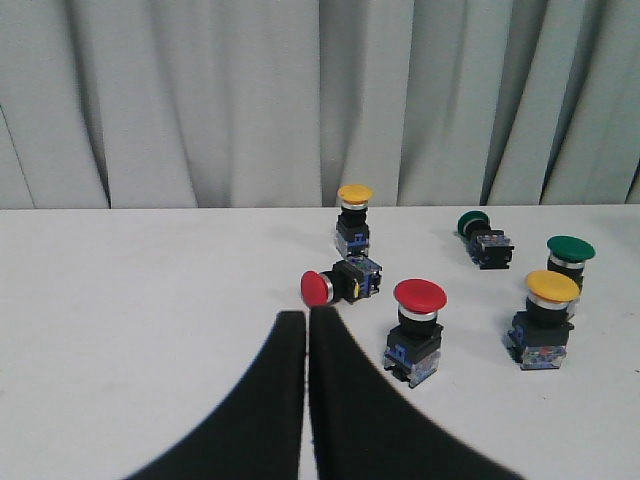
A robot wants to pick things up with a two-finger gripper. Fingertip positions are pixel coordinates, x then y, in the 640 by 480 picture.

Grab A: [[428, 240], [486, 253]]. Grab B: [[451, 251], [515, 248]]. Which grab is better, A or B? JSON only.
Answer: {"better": "B", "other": "finger_hits_object"}

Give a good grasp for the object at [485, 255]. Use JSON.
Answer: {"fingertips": [[458, 249], [520, 261]]}

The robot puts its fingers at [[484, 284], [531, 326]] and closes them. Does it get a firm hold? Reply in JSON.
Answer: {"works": false, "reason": "finger_hits_object"}

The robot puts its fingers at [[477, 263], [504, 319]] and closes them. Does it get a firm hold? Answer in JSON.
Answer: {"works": false, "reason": "slips"}

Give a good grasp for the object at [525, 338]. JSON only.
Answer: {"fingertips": [[506, 302], [586, 327]]}

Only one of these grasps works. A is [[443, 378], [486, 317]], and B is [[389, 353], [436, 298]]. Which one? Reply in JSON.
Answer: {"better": "B", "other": "misses"}

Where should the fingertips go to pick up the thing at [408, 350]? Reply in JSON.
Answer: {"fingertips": [[376, 317], [456, 332]]}

